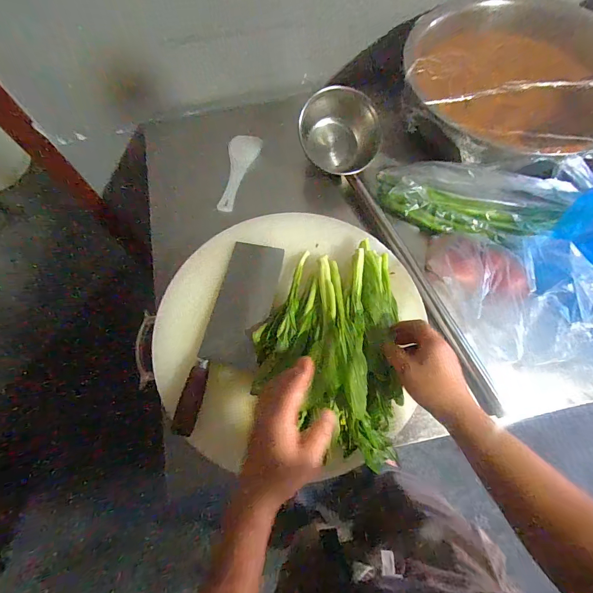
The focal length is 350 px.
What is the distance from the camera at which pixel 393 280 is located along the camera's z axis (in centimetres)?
56.3

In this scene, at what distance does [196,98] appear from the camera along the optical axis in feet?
2.870

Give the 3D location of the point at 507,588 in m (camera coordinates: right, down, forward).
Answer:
(0.257, 0.356, 0.423)

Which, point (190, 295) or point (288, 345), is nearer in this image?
point (288, 345)

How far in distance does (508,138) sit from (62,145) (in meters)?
0.953

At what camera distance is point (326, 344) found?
1.501ft

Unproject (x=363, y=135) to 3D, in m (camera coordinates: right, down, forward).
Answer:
(0.135, -0.323, 0.697)

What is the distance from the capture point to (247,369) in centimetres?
51.8

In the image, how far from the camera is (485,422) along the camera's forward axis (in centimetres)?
36.8

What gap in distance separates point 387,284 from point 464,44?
543 millimetres

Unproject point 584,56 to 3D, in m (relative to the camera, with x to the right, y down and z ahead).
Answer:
(0.547, -0.455, 0.658)

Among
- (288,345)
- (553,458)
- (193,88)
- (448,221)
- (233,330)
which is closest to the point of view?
(288,345)

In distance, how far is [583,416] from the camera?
1.316 meters

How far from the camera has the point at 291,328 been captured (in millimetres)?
495

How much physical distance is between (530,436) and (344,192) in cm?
134.8

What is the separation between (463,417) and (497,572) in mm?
235

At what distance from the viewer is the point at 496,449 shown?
357 millimetres

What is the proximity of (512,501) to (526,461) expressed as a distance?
0.041 m

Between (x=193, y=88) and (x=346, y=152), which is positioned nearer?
(x=346, y=152)

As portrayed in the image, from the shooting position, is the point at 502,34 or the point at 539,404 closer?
the point at 539,404

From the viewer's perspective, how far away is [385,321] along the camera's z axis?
1.606 ft

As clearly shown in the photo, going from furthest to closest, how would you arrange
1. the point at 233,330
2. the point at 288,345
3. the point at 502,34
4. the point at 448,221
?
1. the point at 502,34
2. the point at 448,221
3. the point at 233,330
4. the point at 288,345

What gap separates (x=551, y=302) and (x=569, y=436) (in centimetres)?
120.4
